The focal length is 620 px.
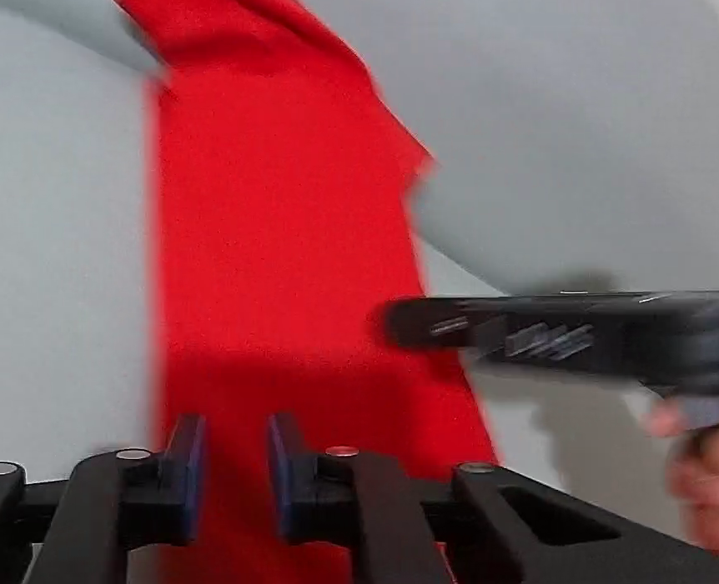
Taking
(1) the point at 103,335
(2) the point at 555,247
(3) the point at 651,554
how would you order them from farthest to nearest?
(2) the point at 555,247
(1) the point at 103,335
(3) the point at 651,554

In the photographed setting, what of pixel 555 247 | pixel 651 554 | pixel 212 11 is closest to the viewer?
pixel 651 554

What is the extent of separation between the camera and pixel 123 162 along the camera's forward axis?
249 mm

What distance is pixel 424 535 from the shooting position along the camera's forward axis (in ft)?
0.257

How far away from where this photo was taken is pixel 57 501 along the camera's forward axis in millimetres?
84

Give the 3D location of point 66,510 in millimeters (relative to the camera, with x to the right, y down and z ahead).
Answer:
(-40, 32, 77)

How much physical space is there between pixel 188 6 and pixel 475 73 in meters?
0.164

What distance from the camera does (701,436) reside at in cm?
16.9

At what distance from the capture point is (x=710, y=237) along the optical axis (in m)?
0.399

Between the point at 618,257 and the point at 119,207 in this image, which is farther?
the point at 618,257

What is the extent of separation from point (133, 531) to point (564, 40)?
335mm

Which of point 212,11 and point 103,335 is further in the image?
point 212,11

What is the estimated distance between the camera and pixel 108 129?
25.7cm

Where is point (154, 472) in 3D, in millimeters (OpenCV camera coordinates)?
(-35, 32, 101)

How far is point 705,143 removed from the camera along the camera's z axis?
0.358 metres

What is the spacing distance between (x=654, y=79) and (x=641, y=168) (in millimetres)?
59

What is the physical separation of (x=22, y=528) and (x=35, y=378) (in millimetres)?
100

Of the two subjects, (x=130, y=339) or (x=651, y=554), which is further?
(x=130, y=339)

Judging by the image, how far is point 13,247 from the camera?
0.628 ft

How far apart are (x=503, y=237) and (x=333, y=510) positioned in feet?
1.092

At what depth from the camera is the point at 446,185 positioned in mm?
384

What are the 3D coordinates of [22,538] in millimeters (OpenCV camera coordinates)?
(-51, 39, 80)

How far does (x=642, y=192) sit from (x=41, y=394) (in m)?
0.369
